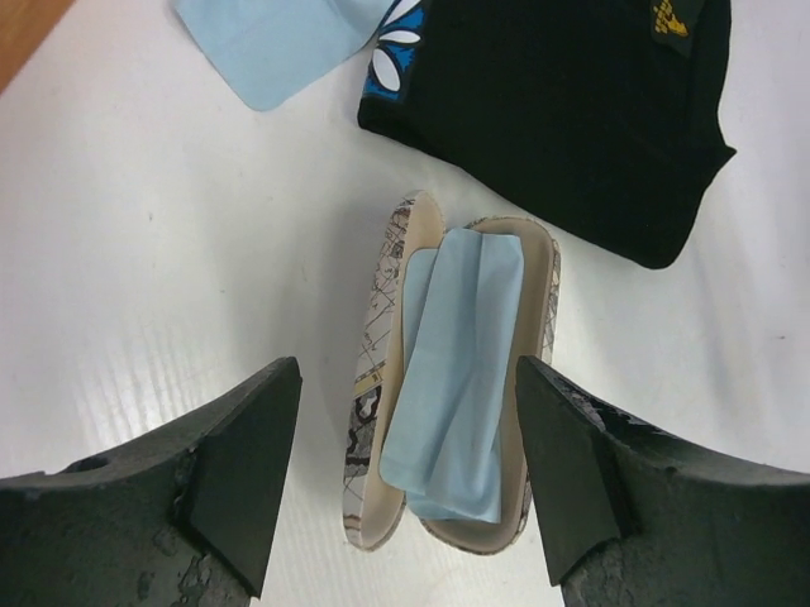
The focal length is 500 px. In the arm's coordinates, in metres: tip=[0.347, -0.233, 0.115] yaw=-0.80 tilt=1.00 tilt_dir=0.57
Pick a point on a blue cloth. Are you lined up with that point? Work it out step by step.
Blue cloth: at (439, 455)
Where the gripper would land, going straight down: (365, 361)
Error right in the image ≈ 0.043 m
Error up in the image ≈ -0.047 m
Image right, in the arm's axes = (cos(yaw), sin(yaw)) = (cos(-0.80), sin(-0.80)) = (0.697, -0.717)
Image up, in the arm's axes = (-sin(yaw), cos(yaw)) = (0.717, 0.697)
Move = error right · image right + error up · image up = 0.043 · (0.697, -0.717) + (-0.047) · (0.717, 0.697) = (-0.004, -0.064) m
Target = tip + move = (0.347, -0.233) + (-0.004, -0.064) = (0.343, -0.297) m
Distance to move = √((-0.004)² + (-0.064)²) = 0.064 m
Lined up (within 0.02 m)? 0.064 ≥ 0.02, so no
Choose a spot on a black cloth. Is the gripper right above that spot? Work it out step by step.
Black cloth: at (566, 104)
Where the gripper would land, going straight down: (365, 361)
Error right in the image ≈ 0.117 m
Error up in the image ≈ 0.137 m
Image right, in the arm's axes = (cos(yaw), sin(yaw)) = (cos(-0.80), sin(-0.80)) = (0.697, -0.717)
Image up, in the arm's axes = (-sin(yaw), cos(yaw)) = (0.717, 0.697)
Move = error right · image right + error up · image up = 0.117 · (0.697, -0.717) + 0.137 · (0.717, 0.697) = (0.180, 0.012) m
Target = tip + move = (0.347, -0.233) + (0.180, 0.012) = (0.527, -0.221) m
Distance to move = √(0.180² + 0.012²) = 0.180 m
Lined up (within 0.02 m)? 0.180 ≥ 0.02, so no
